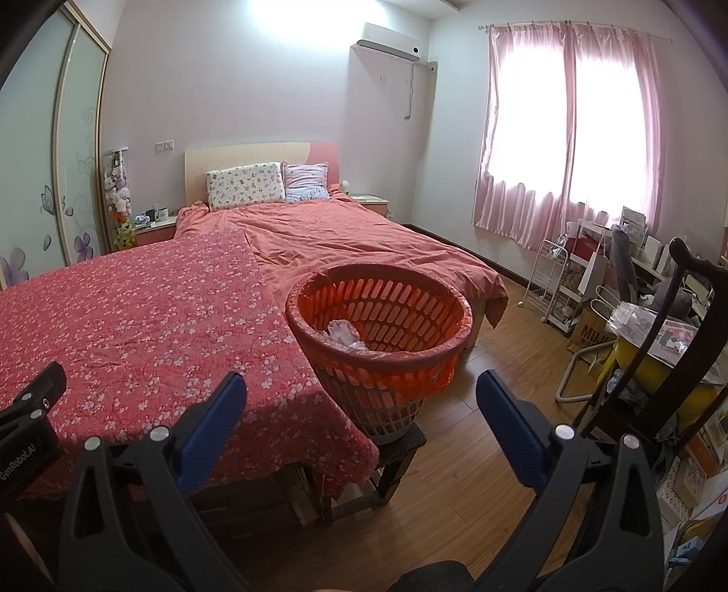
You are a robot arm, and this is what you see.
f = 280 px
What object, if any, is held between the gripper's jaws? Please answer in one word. Nothing
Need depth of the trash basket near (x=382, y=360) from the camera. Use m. 0.30 m
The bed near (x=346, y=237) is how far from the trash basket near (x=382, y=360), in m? 1.27 m
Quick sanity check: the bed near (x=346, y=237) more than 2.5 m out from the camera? no
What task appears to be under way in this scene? The task appears to involve handling a basket used for waste.
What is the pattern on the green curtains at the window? The curtains are pink, not green.
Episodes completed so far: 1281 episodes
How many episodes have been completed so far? 1281 episodes
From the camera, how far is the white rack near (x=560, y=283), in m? 1.62 m
